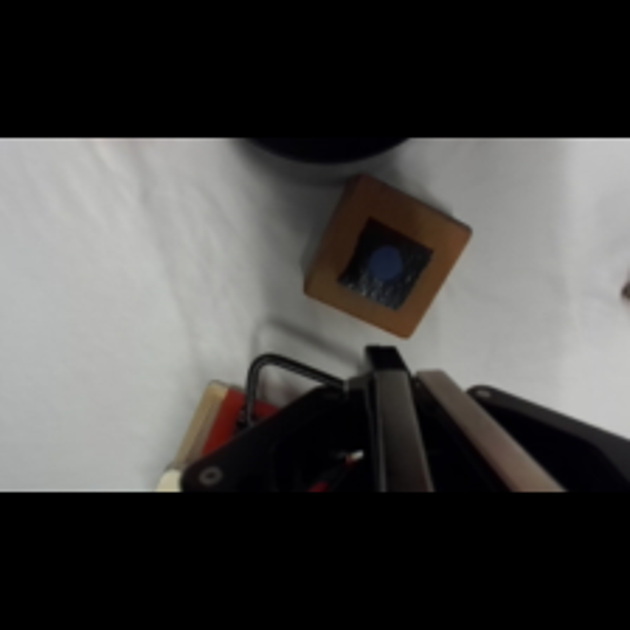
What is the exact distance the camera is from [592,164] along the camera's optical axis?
0.829 ft

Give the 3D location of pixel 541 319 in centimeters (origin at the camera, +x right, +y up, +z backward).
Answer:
(19.2, 0.0, -29.0)

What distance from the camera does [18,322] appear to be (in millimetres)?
287

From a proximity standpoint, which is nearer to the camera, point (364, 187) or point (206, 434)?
point (364, 187)

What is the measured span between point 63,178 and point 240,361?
193 mm

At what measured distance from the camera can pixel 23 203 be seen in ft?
0.847

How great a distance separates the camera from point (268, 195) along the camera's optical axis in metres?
0.258

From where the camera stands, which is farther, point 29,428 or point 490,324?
point 29,428

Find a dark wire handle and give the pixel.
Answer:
(282, 378)

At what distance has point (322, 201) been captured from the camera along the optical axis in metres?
0.259

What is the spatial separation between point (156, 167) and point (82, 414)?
9.21 inches

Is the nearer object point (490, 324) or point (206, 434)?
point (206, 434)

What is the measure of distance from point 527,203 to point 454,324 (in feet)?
0.353

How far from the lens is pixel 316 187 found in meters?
0.256

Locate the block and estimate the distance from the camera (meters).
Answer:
(386, 257), 0.235 meters

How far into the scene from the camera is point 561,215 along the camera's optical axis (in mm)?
264

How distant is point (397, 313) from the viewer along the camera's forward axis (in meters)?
0.248

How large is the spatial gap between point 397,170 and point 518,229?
107 mm

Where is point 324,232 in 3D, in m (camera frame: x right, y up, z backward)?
(0.007, 0.066, -0.257)
